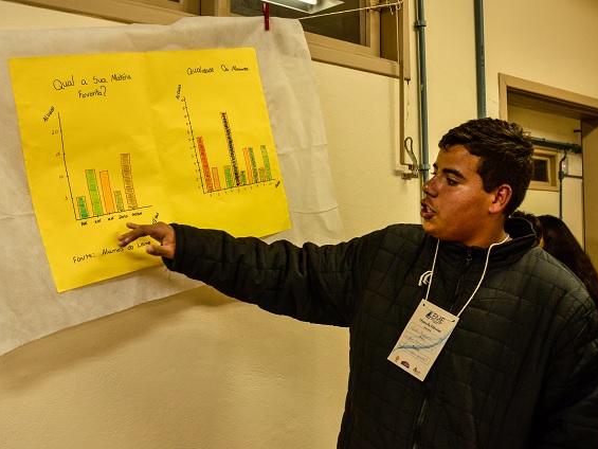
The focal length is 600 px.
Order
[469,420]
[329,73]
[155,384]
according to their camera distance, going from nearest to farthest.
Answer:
[469,420] < [155,384] < [329,73]

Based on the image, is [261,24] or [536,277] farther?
[261,24]

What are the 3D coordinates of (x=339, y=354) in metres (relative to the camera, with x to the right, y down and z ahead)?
(0.11, 0.35, 1.62)

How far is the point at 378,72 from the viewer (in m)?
1.70

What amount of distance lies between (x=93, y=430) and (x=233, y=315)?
0.38 m

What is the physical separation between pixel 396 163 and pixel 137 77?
0.82 meters

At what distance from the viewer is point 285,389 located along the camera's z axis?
1.50 meters

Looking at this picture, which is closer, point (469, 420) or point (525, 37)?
point (469, 420)

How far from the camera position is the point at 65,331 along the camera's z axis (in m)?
1.17

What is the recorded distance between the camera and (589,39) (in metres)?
2.61

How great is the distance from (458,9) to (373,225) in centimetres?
83

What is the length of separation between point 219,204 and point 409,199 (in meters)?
0.70

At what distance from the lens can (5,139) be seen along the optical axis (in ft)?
3.55

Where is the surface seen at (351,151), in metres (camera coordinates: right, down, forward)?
(0.15, -0.20, 1.64)

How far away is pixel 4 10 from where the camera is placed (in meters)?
1.11

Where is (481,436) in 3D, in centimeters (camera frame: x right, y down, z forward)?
(33, 39, 109)

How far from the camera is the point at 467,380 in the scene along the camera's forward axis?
43.5 inches

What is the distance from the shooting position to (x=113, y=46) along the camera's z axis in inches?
46.6

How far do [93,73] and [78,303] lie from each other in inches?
17.2

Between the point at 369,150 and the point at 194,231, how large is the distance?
26.7 inches

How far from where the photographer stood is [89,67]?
1155mm

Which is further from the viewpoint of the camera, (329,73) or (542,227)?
(542,227)

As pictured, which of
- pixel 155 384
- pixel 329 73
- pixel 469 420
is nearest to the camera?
pixel 469 420
